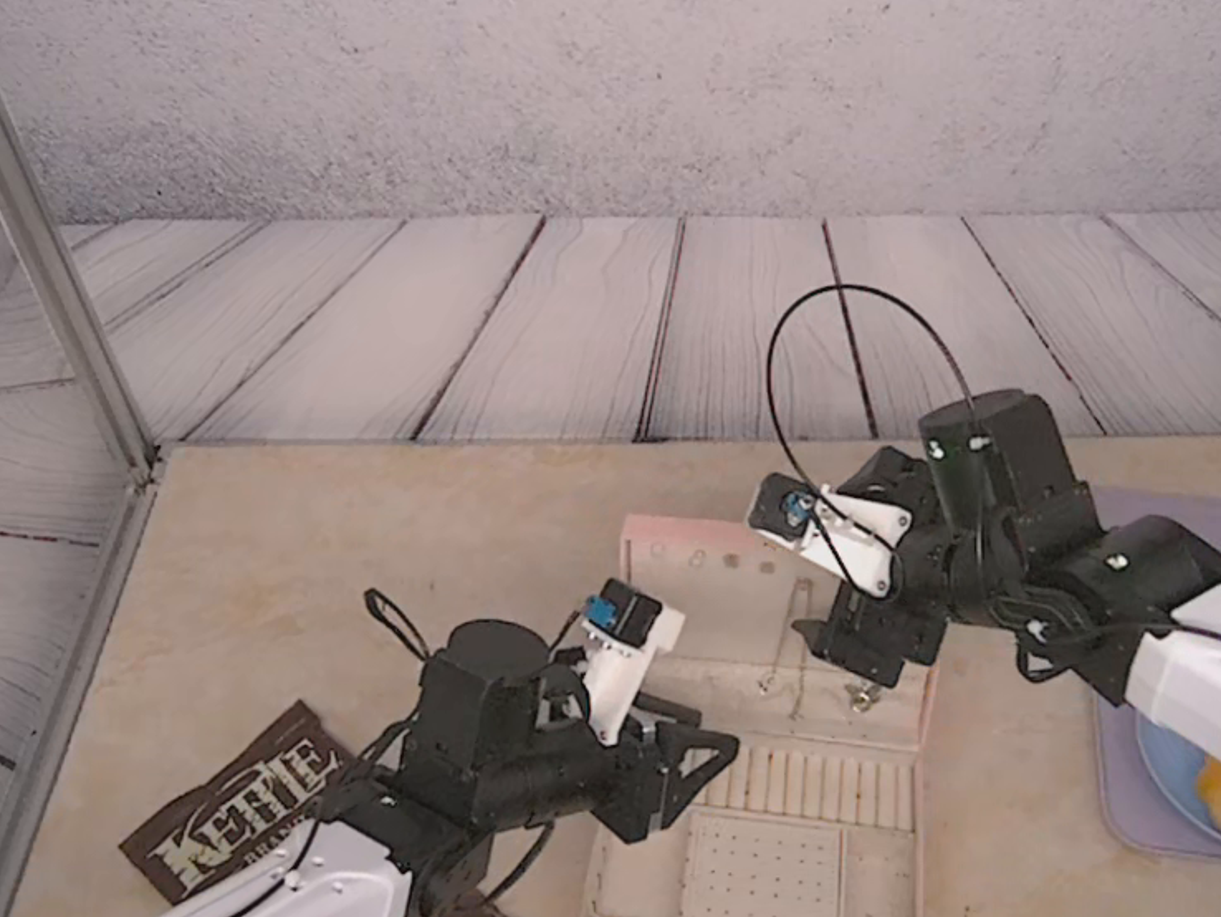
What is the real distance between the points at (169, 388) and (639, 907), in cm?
70.4
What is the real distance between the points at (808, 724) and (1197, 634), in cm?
41.9
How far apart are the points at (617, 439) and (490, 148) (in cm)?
33.8
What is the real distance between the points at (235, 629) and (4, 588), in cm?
18.6
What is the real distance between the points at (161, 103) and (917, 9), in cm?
59.7
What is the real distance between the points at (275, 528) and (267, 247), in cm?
26.6
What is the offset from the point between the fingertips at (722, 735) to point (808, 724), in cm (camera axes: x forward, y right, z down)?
11.5, 7.0, 1.0
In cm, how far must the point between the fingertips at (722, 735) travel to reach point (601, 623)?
14.1
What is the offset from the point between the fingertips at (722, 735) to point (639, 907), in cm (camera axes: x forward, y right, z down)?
5.6, -5.5, 12.9
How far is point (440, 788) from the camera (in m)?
0.67
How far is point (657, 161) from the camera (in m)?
1.04
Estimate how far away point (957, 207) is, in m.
1.07
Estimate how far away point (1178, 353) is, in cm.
118.8
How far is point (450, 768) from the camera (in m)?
0.66
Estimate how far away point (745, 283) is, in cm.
113.2
